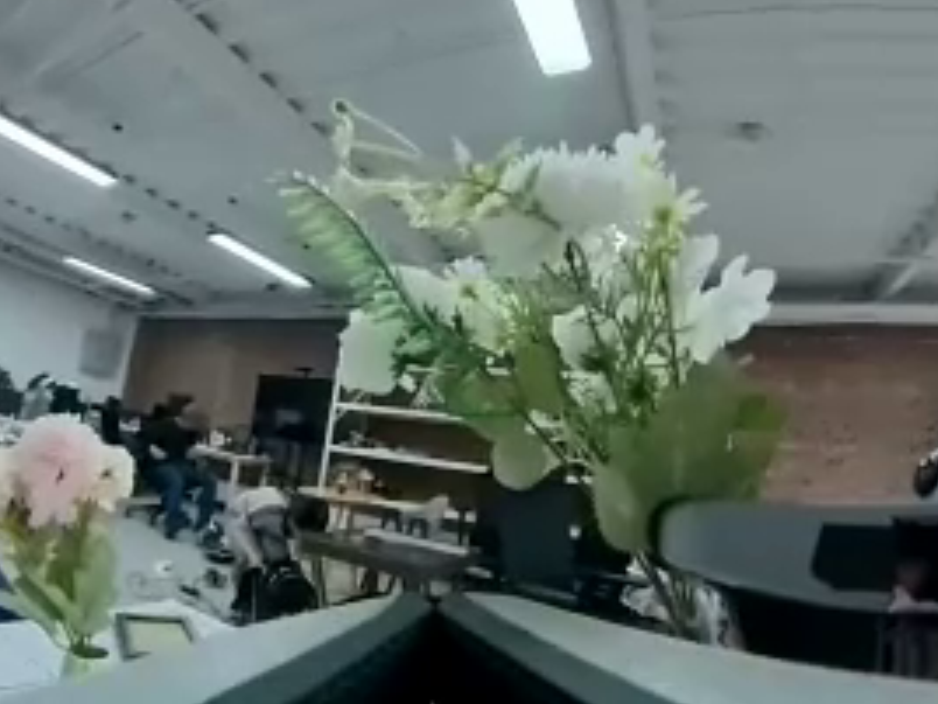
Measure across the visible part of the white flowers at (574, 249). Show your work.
True size ≈ 16.9 cm
Opposite edges: (470, 428), (645, 128)
Size in pixels = sqrt((645 - 470)^2 + (428 - 128)^2) = 347 px
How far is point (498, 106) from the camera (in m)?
2.752
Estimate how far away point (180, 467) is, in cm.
447.0
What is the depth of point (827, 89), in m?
2.094
